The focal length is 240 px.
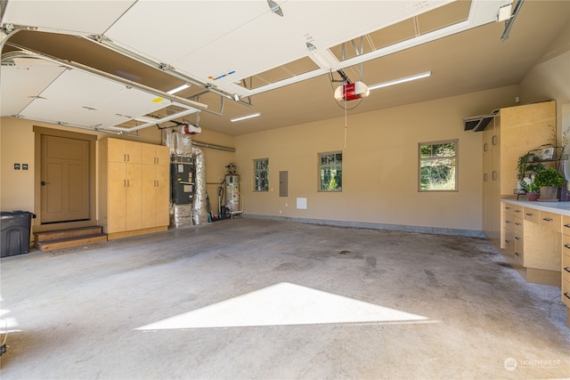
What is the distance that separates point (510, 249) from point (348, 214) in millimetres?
4190

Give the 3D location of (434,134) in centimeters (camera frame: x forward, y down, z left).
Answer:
(621, -145, -393)

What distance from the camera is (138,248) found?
4.77 m

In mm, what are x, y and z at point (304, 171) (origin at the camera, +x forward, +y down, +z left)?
(8414, -668, -684)

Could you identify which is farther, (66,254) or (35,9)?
(66,254)

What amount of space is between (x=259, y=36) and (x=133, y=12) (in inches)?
39.9

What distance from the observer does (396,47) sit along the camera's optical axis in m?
2.38

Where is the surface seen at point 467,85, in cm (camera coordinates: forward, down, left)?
(530, -235, -410)

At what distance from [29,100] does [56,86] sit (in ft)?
3.13

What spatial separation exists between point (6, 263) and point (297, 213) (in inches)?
271

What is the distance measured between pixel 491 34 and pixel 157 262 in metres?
6.23

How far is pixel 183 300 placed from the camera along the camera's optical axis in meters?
2.55

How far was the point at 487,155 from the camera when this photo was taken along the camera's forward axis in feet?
16.9

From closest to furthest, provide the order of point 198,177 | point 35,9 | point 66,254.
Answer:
point 35,9, point 66,254, point 198,177

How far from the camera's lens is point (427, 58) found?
4094mm

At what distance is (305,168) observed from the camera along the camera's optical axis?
8398 millimetres

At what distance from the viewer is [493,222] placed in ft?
15.2

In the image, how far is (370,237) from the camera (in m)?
5.82

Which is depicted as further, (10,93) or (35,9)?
(10,93)

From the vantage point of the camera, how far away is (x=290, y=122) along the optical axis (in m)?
8.23

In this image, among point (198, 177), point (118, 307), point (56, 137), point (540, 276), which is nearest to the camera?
point (118, 307)

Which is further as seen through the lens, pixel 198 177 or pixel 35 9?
pixel 198 177

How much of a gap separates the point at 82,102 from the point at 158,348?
13.3 feet
